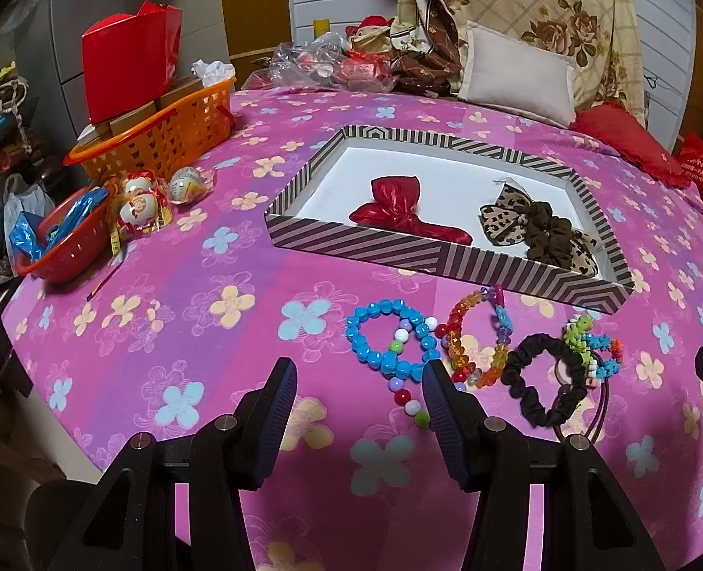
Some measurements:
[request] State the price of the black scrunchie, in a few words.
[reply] Can't tell from the photo.
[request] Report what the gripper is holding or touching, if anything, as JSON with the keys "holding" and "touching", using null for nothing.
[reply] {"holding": null, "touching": null}
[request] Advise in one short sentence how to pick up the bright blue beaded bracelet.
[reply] Pinch a few beads gently and lift slowly, so that the string doesn't snap or snag on the beads beside it.
[request] What distance is the spot @ x=166, y=327 from the camera at (centimeters)? No need to be exact. Leave out the unit.
[reply] 21
